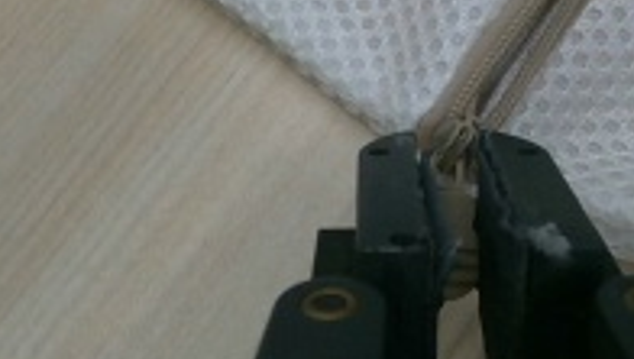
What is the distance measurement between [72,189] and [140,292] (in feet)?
0.087

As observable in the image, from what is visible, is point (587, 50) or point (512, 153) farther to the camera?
point (587, 50)

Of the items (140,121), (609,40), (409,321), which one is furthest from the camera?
(140,121)

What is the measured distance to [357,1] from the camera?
146 millimetres

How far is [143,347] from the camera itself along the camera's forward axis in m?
0.143

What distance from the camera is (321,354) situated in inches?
2.58

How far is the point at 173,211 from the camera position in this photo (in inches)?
5.86

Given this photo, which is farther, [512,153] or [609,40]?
[609,40]

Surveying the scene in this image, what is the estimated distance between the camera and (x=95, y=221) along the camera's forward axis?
0.491 feet

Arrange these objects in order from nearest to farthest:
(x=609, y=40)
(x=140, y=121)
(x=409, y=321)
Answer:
1. (x=409, y=321)
2. (x=609, y=40)
3. (x=140, y=121)

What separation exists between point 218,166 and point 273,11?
35 millimetres

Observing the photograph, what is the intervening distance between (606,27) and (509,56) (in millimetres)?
19

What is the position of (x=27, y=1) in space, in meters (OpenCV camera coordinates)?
(-0.064, -0.040, 0.162)

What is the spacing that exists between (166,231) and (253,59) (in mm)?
41

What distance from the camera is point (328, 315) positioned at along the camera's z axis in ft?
0.234

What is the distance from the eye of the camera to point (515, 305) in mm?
79

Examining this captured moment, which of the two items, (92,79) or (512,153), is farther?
(92,79)

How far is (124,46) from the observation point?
0.158 metres

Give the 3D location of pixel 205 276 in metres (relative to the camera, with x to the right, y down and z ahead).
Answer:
(-0.022, 0.019, 0.146)

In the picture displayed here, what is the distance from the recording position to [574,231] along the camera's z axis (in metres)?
0.077

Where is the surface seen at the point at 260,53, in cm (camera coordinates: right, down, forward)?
(-1.2, -2.8, 15.5)

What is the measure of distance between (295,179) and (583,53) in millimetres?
63

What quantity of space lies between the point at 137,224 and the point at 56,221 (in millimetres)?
17
